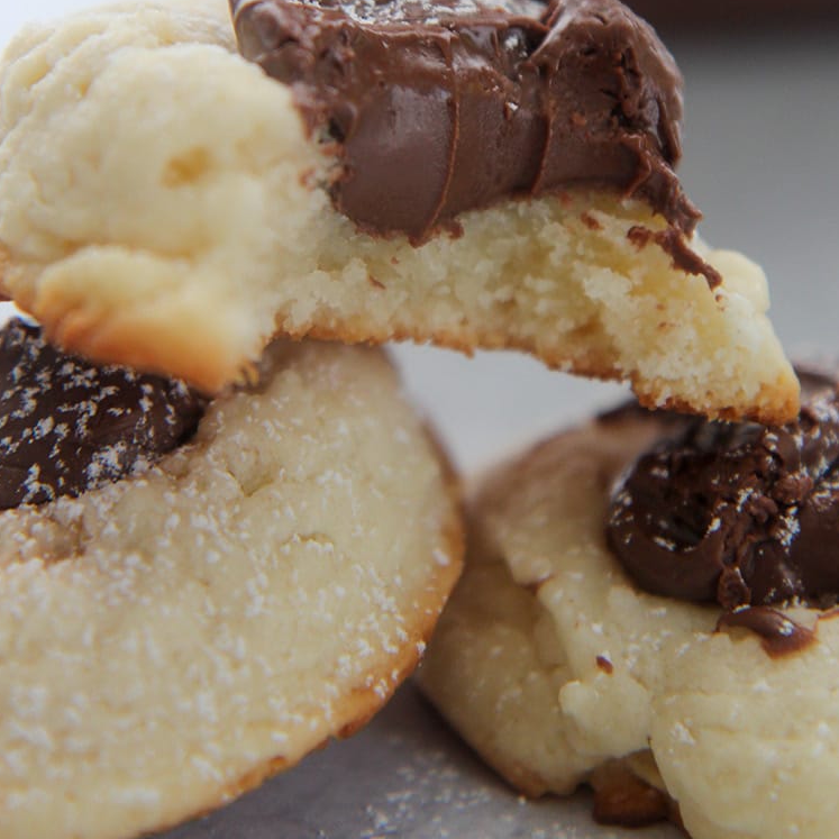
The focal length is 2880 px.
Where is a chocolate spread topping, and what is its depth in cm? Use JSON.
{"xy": [467, 93], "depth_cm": 17.1}
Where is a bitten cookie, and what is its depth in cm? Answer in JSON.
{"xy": [359, 188], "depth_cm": 16.9}
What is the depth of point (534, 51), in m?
0.176
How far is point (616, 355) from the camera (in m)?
0.179
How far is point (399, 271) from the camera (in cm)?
17.5
